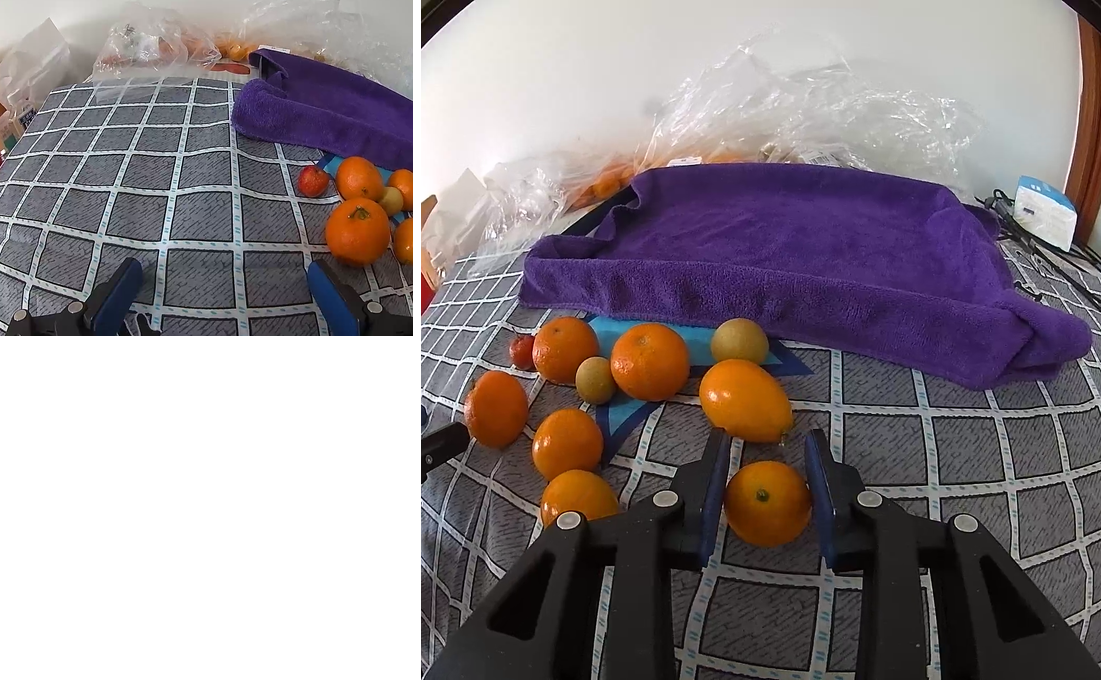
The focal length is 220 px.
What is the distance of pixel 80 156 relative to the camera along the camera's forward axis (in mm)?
174

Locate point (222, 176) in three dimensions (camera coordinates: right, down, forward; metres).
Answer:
(0.011, 0.006, 0.153)

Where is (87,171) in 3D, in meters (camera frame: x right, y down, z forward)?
(-0.097, 0.000, 0.161)

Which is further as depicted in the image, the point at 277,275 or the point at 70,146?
the point at 70,146

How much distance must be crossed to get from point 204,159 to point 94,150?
100mm

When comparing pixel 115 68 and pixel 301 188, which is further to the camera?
pixel 115 68

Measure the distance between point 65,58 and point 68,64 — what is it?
0.063 ft

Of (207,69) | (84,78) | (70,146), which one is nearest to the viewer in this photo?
(70,146)

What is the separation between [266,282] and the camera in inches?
4.00

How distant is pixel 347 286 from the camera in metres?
0.07

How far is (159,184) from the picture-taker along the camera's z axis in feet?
0.50

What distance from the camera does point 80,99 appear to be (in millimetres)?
240

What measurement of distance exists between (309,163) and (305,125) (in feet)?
0.11

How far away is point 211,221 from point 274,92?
0.451 feet

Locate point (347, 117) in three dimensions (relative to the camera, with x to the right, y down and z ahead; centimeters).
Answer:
(12.2, -4.9, 16.5)

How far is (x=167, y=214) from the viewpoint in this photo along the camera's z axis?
0.14 meters

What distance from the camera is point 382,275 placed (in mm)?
95

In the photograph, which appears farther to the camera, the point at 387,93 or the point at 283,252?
the point at 387,93

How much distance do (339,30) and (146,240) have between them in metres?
0.51

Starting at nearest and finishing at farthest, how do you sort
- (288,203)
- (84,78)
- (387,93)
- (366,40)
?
(288,203) → (387,93) → (366,40) → (84,78)

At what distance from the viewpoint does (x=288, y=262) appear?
110 millimetres

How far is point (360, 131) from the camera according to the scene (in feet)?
0.54

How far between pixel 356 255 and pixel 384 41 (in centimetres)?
48.2
